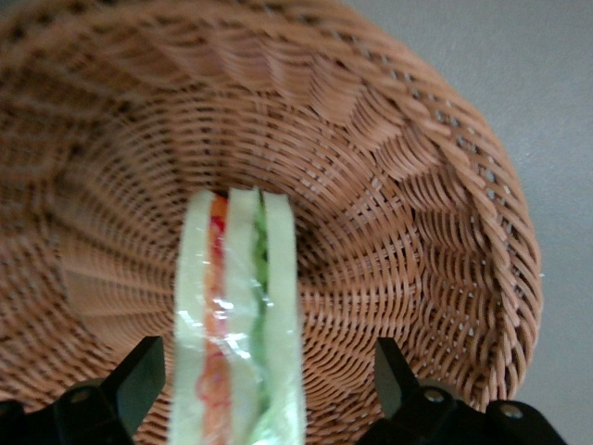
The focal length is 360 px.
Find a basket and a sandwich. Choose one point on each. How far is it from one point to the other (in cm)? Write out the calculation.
Basket: pixel (139, 104), depth ≈ 17.0 cm
Sandwich: pixel (237, 382), depth ≈ 13.9 cm
Difference in the image plane ≈ 13.0 cm
Depth difference = 17.0 - 13.9 = 3.1 cm
Distance = sqrt(difference in the image plane^2 + depth difference^2) = sqrt(13.0^2 + 3.1^2) = 13.4 cm
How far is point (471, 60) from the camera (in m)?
0.162
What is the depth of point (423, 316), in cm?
20.1
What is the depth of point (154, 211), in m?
0.193
